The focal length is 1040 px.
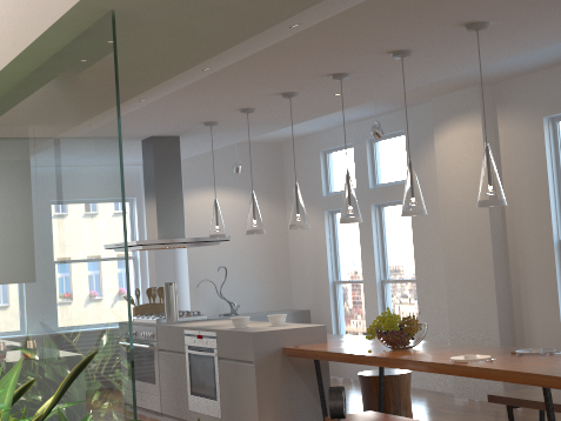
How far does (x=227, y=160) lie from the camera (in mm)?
12150

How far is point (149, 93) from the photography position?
5.98 metres

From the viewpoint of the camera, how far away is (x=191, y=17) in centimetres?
393

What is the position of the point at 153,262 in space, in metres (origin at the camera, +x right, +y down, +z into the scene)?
(-1.48, 0.61, 12.12)

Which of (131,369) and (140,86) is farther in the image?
(140,86)

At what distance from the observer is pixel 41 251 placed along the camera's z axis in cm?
472

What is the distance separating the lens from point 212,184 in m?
12.0

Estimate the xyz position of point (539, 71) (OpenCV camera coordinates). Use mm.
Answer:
(2086, -1127, 8463)

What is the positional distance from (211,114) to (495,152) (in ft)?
8.19

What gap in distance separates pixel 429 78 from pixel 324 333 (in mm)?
1984

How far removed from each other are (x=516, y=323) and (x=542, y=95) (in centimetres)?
192

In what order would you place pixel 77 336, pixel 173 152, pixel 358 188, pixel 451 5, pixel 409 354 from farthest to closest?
1. pixel 358 188
2. pixel 173 152
3. pixel 409 354
4. pixel 451 5
5. pixel 77 336

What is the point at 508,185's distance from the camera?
29.1ft

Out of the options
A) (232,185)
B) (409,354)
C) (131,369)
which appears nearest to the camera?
(131,369)

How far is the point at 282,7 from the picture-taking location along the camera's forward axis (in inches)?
153

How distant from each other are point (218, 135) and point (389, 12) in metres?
4.74

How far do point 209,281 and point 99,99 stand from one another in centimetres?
814

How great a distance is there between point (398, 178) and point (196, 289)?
9.24 ft

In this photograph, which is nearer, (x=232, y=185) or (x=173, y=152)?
(x=173, y=152)

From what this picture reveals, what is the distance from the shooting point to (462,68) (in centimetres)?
703

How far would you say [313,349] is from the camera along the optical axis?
711cm

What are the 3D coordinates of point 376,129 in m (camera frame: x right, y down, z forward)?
(0.82, -0.68, 8.85)

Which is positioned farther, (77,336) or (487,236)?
(487,236)
